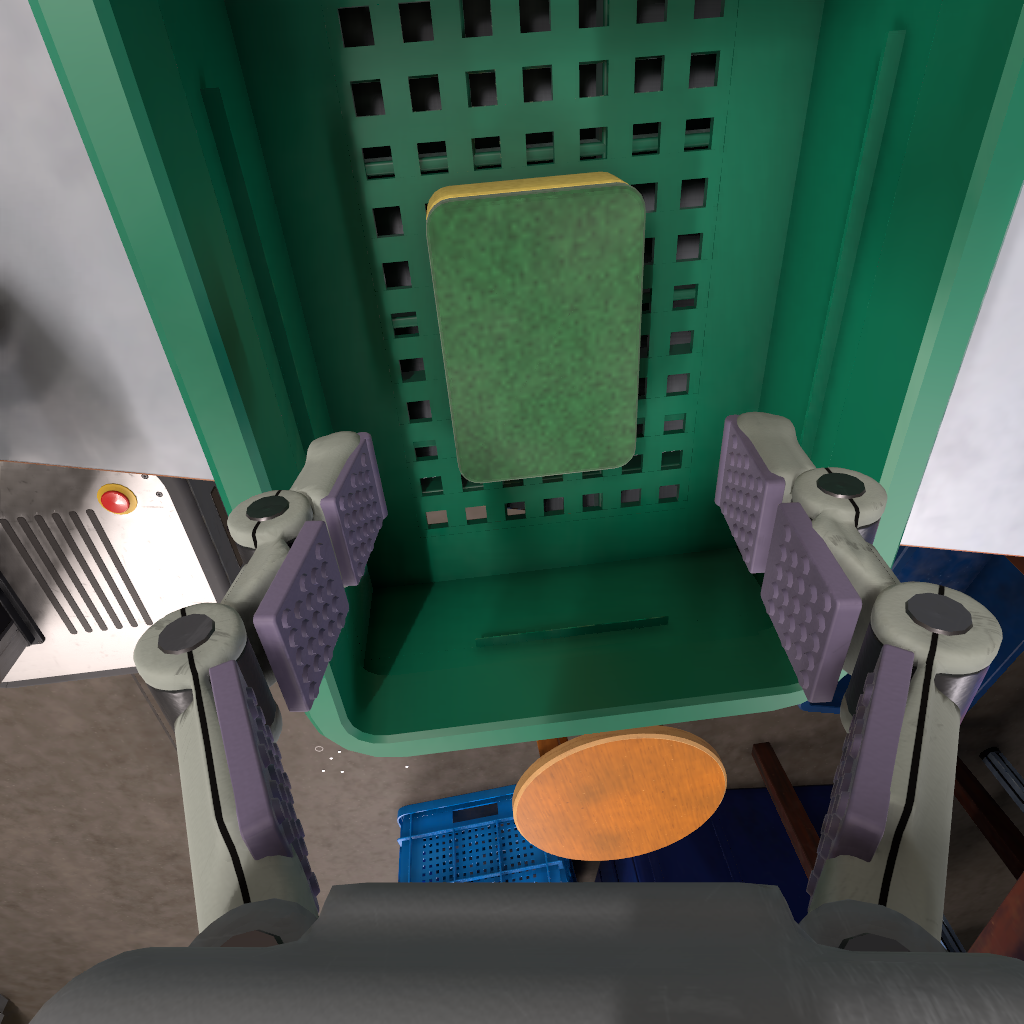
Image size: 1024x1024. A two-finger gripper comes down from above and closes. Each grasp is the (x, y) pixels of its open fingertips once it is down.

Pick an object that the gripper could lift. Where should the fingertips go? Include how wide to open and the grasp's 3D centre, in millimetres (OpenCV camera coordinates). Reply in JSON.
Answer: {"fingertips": [[410, 340], [654, 314]], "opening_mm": 87, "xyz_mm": [8, -66, 231]}

